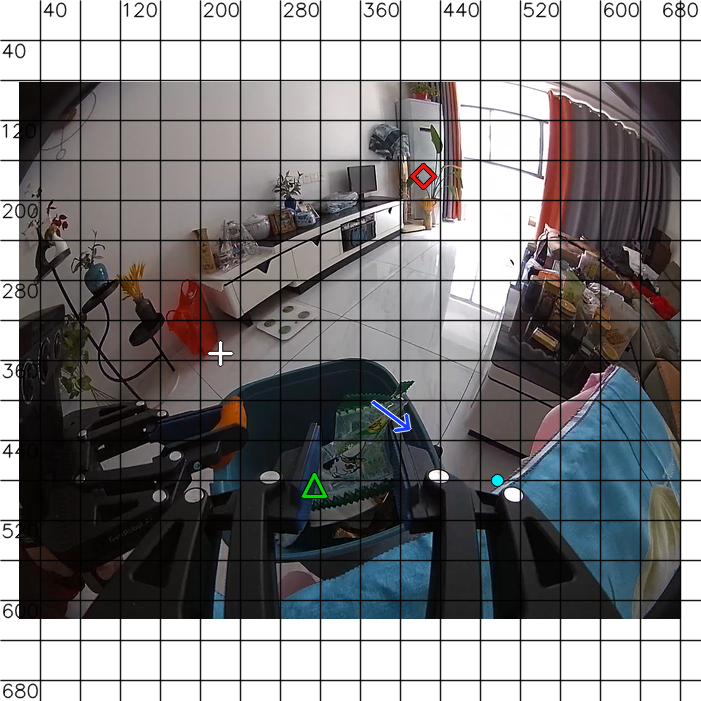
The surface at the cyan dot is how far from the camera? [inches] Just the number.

30.2

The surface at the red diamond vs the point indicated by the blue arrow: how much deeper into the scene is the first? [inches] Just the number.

80.9

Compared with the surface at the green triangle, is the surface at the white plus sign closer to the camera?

no

